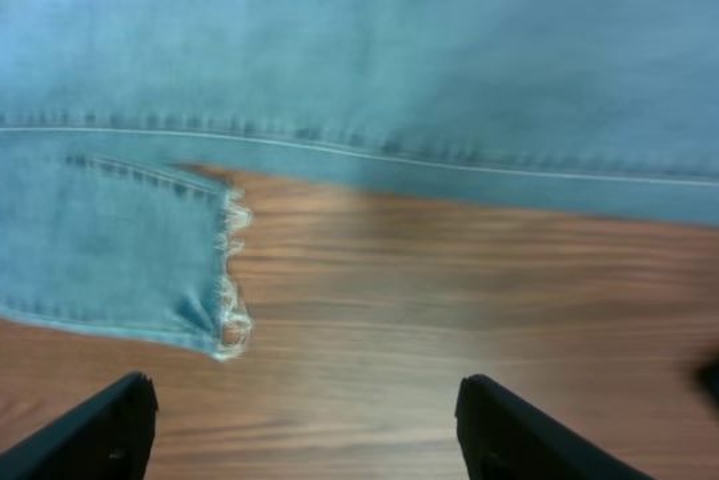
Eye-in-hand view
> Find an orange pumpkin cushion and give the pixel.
not visible
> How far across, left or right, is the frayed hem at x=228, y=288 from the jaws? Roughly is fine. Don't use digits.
two inches to the left
